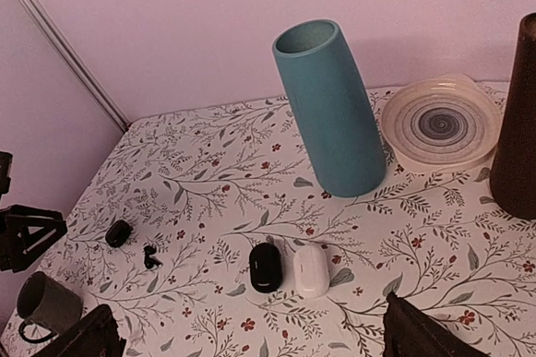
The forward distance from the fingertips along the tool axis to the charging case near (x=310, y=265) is 19 cm.
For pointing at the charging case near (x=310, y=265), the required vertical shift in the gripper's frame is down.
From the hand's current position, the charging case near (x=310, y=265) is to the right.
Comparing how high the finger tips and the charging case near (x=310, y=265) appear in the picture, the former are lower.
